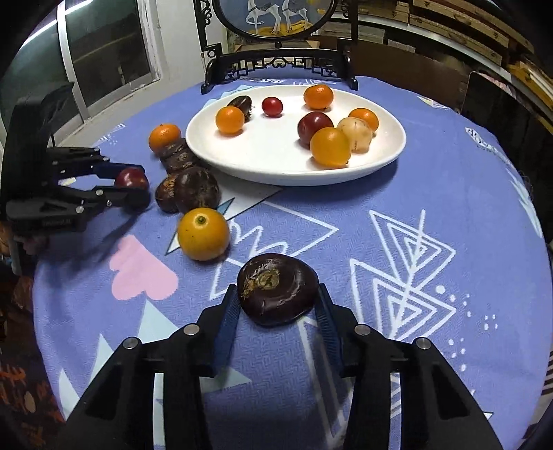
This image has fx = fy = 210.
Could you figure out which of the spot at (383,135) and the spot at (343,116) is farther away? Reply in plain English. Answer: Out of the spot at (383,135) and the spot at (343,116), the one further from the camera is the spot at (343,116).
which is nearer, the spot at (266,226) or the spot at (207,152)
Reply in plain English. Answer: Between the spot at (266,226) and the spot at (207,152), the one closer to the camera is the spot at (266,226).
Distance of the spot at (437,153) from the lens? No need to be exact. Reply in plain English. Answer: In camera coordinates, the spot at (437,153) has a depth of 9in.
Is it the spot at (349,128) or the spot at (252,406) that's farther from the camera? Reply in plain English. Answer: Between the spot at (252,406) and the spot at (349,128), the one that lies farther from the camera is the spot at (349,128).
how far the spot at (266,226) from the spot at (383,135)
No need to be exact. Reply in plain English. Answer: distance from the spot at (266,226) to the spot at (383,135) is roughly 7in
